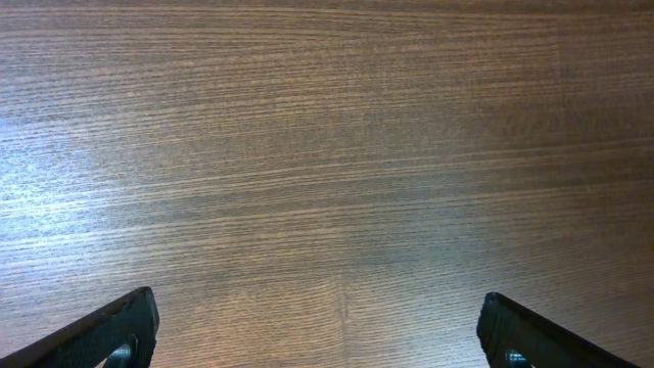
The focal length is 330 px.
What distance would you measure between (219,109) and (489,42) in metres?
0.184

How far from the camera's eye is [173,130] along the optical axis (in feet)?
0.651

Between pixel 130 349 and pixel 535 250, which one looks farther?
pixel 535 250

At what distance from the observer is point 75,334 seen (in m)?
0.065

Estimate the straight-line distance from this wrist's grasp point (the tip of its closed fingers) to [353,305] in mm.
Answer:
129

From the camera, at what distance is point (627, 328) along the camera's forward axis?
9.43 inches

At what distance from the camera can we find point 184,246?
0.201m

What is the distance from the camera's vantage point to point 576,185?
232 millimetres

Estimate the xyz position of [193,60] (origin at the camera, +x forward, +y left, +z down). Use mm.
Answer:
(199, 79, -74)

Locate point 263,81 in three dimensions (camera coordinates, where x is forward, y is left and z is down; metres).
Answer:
(0.204, 0.037, -0.063)

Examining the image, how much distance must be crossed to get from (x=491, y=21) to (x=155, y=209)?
0.813 ft

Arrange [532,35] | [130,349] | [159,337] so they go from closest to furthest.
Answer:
[130,349] → [159,337] → [532,35]

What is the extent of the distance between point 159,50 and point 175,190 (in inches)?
3.31

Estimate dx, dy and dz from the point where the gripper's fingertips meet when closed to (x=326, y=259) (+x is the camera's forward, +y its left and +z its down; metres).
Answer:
(0.117, -0.002, 0.014)

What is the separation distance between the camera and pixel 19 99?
188mm

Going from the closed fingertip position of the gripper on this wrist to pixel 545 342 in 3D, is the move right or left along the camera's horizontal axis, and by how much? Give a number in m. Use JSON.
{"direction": "right", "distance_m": 0.046}

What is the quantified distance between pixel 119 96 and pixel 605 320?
1.181 feet

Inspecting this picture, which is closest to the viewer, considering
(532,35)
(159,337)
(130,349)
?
(130,349)

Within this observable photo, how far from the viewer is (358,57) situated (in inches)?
8.30

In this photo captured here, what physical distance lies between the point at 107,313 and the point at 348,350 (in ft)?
0.569

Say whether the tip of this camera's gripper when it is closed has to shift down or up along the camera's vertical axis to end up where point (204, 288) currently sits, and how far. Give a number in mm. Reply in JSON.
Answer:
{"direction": "down", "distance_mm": 30}

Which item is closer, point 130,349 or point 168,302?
point 130,349

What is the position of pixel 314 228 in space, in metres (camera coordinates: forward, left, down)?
(0.210, 0.006, 0.029)

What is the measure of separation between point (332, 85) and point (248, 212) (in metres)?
0.095

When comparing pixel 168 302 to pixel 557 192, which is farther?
pixel 557 192

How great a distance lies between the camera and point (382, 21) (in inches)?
8.35

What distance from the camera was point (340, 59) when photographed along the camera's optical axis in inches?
8.25
